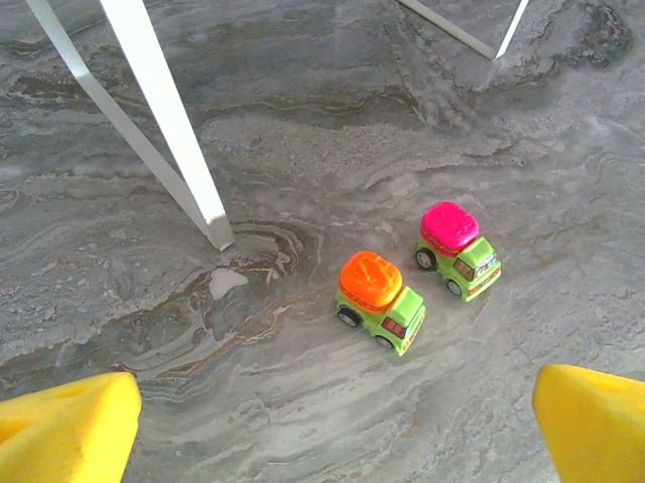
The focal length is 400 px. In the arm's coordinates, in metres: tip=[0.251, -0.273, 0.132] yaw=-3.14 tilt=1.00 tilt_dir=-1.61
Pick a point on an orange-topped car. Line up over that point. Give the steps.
Orange-topped car: pixel (380, 300)
Spot straight below the gripper: (319, 439)
Error right in the image ≈ 0.027 m
Error up in the image ≈ 0.058 m
Image right, in the arm's axes = (cos(yaw), sin(yaw)) = (cos(-3.14), sin(-3.14)) = (-1.000, -0.002)
Image up, in the arm's axes = (-sin(yaw), cos(yaw)) = (0.002, -1.000)
Move = error right · image right + error up · image up = 0.027 · (-1.000, -0.002) + 0.058 · (0.002, -1.000) = (-0.027, -0.058) m
New position = tip + move = (0.251, -0.273) + (-0.027, -0.058) = (0.224, -0.331) m
Length of the move = √((-0.027)² + (-0.058)²) = 0.064 m
Lined up before the move (within 0.02 m)? 0.064 ≥ 0.02, so no
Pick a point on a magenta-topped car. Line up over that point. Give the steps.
Magenta-topped car: pixel (457, 249)
Spot straight below the gripper: (319, 439)
Error right in the image ≈ 0.071 m
Error up in the image ≈ 0.090 m
Image right, in the arm's axes = (cos(yaw), sin(yaw)) = (cos(-3.14), sin(-3.14)) = (-1.000, -0.002)
Image up, in the arm's axes = (-sin(yaw), cos(yaw)) = (0.002, -1.000)
Move = error right · image right + error up · image up = 0.071 · (-1.000, -0.002) + 0.090 · (0.002, -1.000) = (-0.071, -0.090) m
New position = tip + move = (0.251, -0.273) + (-0.071, -0.090) = (0.180, -0.363) m
Length of the move = √((-0.071)² + (-0.090)²) = 0.115 m
Lined up before the move (within 0.02 m)? 0.115 ≥ 0.02, so no
